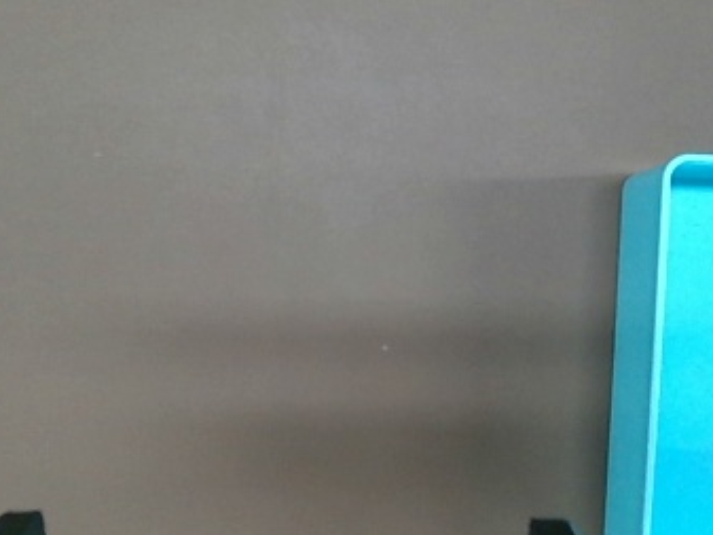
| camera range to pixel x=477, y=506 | 58.5 centimetres |
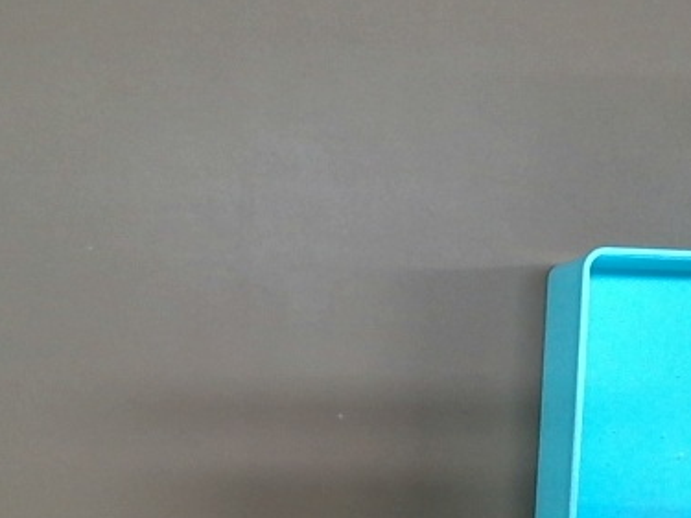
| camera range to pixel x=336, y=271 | 56.6 centimetres |
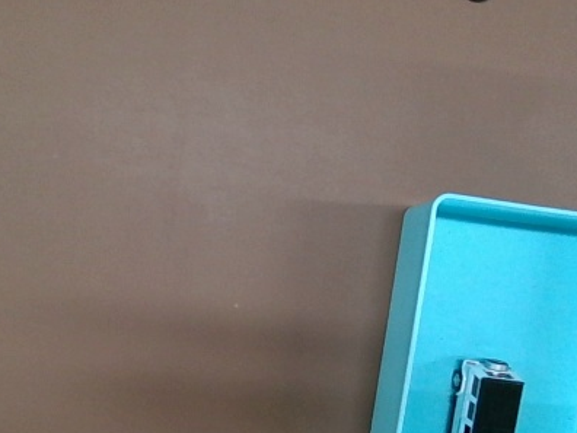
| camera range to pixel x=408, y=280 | 54.9 centimetres |
